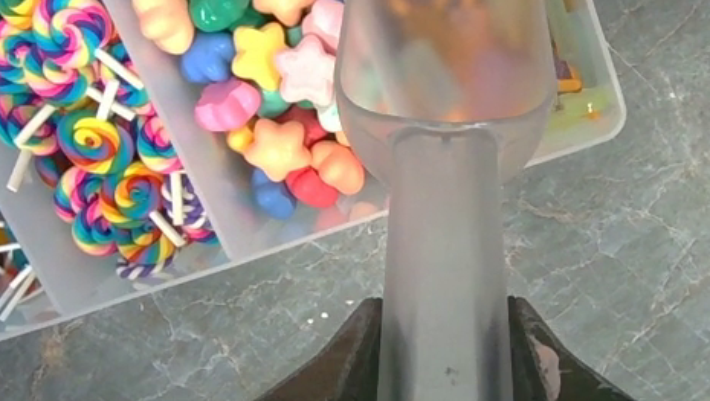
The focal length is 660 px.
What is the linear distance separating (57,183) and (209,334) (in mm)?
94

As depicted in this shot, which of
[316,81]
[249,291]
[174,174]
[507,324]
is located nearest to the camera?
[507,324]

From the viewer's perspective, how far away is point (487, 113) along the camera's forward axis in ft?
0.472

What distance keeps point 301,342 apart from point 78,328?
0.106 meters

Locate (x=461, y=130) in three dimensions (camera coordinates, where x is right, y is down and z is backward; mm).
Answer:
(24, -15, -143)

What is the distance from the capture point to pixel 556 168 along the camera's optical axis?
26.3cm

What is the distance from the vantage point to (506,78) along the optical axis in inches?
5.72

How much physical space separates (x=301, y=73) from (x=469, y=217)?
0.378 ft

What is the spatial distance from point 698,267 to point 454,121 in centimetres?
17.7

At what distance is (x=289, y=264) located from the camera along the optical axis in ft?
0.980

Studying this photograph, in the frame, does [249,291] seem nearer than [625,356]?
No

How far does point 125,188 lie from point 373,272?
10.4cm

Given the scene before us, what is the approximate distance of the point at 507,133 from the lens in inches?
5.80

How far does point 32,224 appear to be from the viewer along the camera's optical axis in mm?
262

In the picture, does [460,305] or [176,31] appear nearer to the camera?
[460,305]

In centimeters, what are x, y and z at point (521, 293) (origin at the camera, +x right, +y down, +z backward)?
(7.3, 4.1, -28.0)

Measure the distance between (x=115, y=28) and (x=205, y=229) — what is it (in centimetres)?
7.9

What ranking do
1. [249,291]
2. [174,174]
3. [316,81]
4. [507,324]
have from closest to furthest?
[507,324], [316,81], [174,174], [249,291]

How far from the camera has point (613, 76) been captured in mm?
202

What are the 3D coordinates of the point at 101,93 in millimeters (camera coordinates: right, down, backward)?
(-90, -38, -256)

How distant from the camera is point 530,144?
0.506 ft

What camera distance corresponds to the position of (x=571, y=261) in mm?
272

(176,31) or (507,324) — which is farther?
(176,31)
